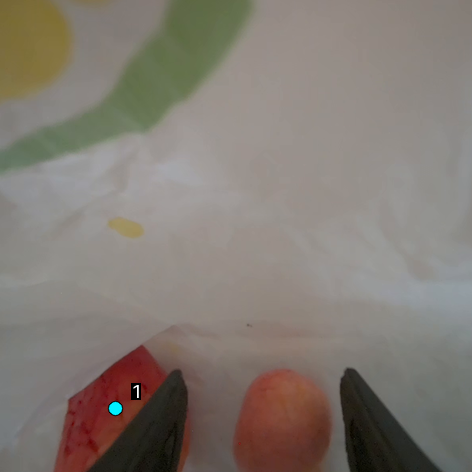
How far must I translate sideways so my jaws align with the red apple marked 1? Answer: left by 0.054 meters
